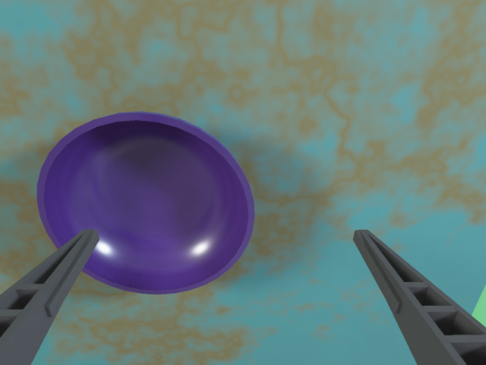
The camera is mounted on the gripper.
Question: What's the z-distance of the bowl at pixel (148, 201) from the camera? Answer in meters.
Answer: ~0.175 meters

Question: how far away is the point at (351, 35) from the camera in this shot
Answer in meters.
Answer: ~0.145 meters

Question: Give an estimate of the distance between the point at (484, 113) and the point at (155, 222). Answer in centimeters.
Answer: ~17.8 centimeters

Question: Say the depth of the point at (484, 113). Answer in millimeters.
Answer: ~164 millimeters

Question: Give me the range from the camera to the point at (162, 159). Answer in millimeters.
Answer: ~164 millimeters

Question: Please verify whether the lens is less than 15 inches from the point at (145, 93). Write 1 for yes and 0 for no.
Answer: 1

